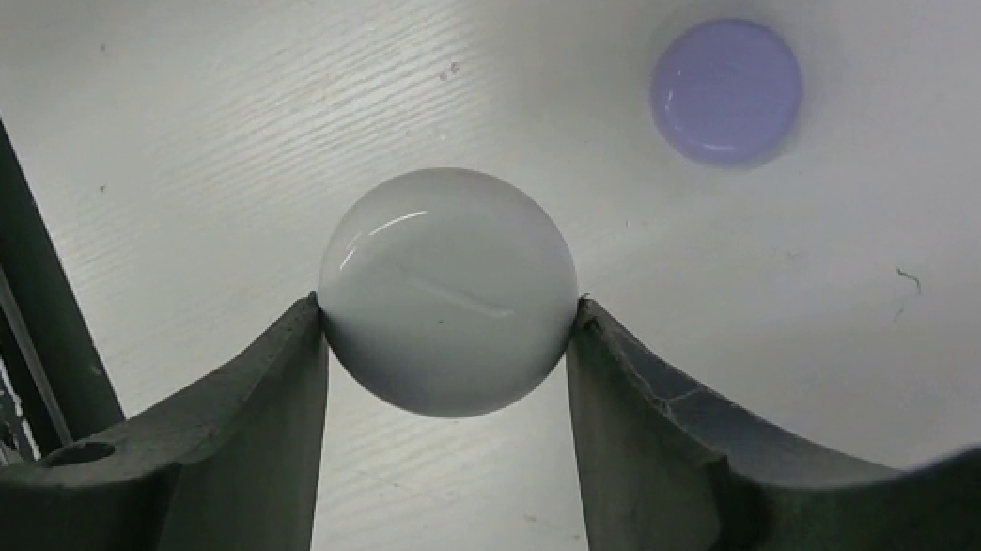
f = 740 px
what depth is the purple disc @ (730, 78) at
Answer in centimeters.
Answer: approximately 24.0 centimeters
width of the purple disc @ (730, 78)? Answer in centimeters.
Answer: approximately 4.8 centimeters
